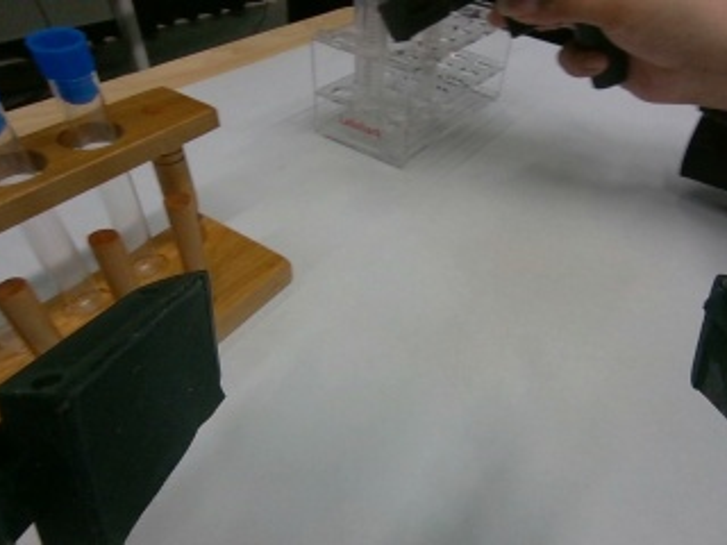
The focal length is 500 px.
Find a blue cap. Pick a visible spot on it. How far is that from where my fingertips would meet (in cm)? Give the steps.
Where the fingertips would meet: pixel (450, 306), depth ≈ 11.4 cm
Blue cap: pixel (55, 44), depth ≈ 16.0 cm
Forward = object depth - fingertip depth = 16.0 - 11.4 = 4.6 cm
Right of the fingertips ≈ -12.5 cm
Down from the fingertips ≈ -8.2 cm
Distance = √(forward² + right² + down²) = √(4.6² + (-12.5)² + (-8.2)²) = 15.6 cm
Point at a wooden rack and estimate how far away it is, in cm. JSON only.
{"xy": [162, 119], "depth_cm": 19.8}
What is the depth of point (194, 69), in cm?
48.3
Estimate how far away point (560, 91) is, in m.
0.464
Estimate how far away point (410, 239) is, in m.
0.290
